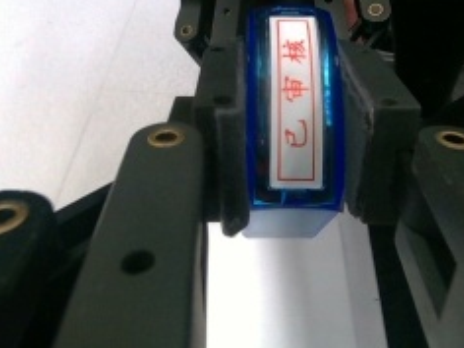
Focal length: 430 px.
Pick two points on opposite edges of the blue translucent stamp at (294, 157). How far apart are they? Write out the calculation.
Real span ~ 6.6 cm
Edges: (293, 237), (296, 9)
Span in the image = sqrt((296 - 293)**2 + (237 - 9)**2) = 228 px
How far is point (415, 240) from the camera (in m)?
0.08
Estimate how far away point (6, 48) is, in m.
0.36
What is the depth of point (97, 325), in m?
0.05
